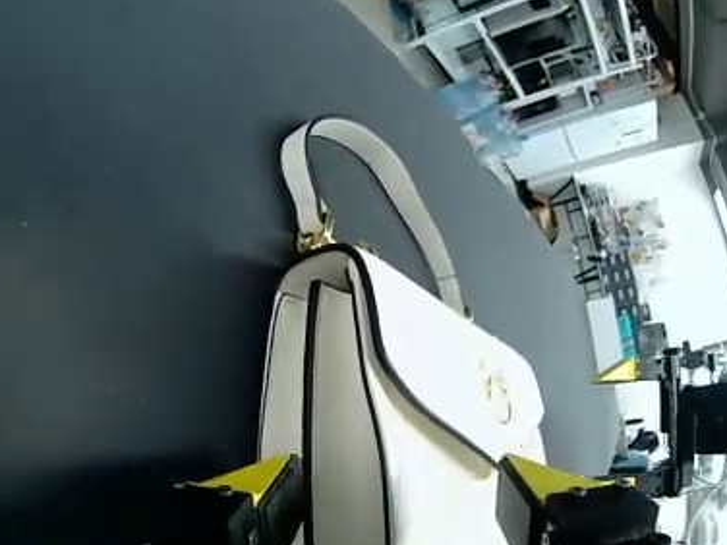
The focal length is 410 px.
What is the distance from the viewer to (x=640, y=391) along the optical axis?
4.173 meters

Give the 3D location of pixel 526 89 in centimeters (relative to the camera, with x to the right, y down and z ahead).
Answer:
(156.1, -185.7, 355.0)

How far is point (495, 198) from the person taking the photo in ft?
1.847

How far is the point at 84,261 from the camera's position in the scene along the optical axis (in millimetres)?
112

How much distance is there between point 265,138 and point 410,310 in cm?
12.1

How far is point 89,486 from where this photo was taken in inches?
3.57

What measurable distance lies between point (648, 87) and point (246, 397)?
192.09 inches

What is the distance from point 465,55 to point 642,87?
204.9 cm

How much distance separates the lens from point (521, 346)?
0.469 metres

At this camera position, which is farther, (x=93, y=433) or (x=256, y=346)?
(x=256, y=346)

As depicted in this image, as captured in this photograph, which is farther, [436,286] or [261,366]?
[436,286]

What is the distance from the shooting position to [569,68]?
332.9 cm

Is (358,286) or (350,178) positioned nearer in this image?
(358,286)

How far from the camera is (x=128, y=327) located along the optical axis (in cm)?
12.0

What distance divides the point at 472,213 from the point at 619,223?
5.361 meters

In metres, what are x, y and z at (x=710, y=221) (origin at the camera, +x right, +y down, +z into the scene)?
(4.422, -0.823, 3.861)

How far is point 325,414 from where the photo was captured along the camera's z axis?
119 mm
